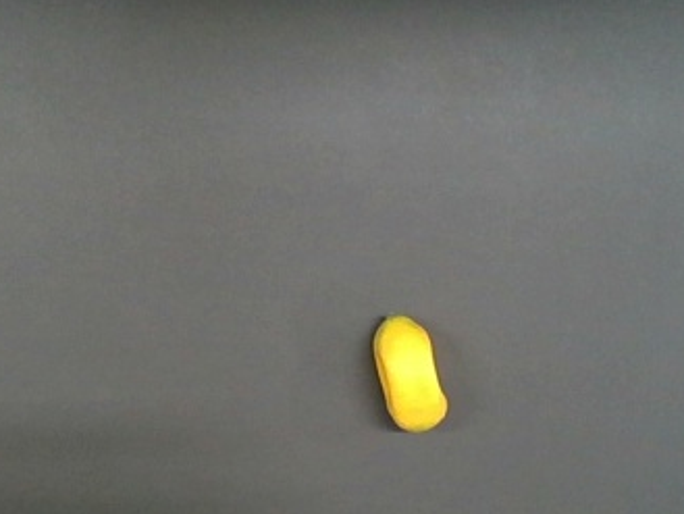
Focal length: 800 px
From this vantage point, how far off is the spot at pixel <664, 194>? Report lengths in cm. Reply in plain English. In this image, the depth of the spot at pixel <664, 194> is roughly 61.8 cm.
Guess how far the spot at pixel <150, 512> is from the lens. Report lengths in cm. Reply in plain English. In this image, the depth of the spot at pixel <150, 512> is roughly 60.4 cm.
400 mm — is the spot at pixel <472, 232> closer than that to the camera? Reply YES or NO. NO
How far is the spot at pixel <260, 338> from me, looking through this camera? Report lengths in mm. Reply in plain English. Relative to the camera, the spot at pixel <260, 338> sits at a depth of 602 mm.
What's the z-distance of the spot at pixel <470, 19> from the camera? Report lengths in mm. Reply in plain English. From where the picture was taken, the spot at pixel <470, 19> is about 599 mm away.
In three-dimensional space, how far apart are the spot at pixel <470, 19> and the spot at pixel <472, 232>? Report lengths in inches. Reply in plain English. Measured point to point, the spot at pixel <470, 19> and the spot at pixel <472, 232> are 6.0 in apart.
